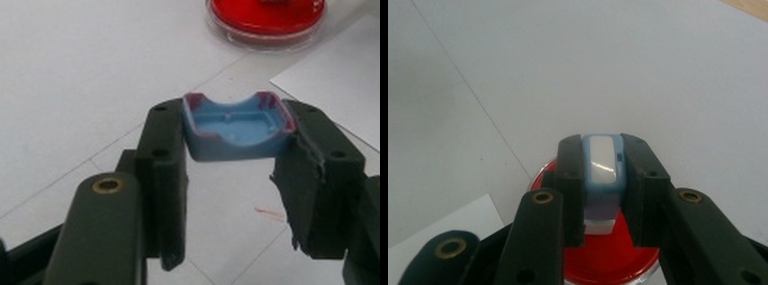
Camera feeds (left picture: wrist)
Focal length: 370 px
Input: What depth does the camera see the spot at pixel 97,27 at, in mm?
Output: 256 mm
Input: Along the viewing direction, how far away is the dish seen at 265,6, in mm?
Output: 246 mm
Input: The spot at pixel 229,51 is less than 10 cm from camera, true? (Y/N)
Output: N
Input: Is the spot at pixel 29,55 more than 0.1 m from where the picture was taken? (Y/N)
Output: Y
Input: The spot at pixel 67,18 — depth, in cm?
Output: 26.5 cm
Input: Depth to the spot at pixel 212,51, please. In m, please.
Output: 0.237 m
